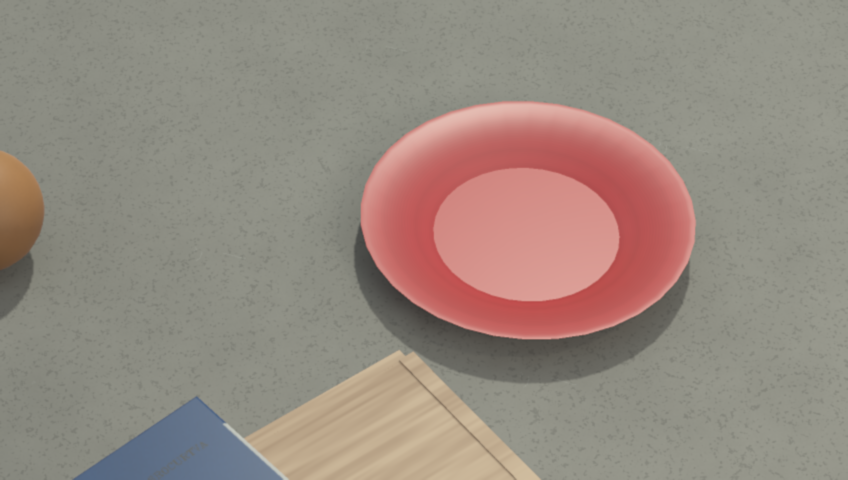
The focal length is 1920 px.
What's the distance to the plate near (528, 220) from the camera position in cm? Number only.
89.7

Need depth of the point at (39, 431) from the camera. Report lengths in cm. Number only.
81.1

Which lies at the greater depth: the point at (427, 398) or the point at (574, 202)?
point at (574, 202)

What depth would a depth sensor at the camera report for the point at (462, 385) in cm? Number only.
83.3

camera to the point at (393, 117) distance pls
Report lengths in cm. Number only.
95.1

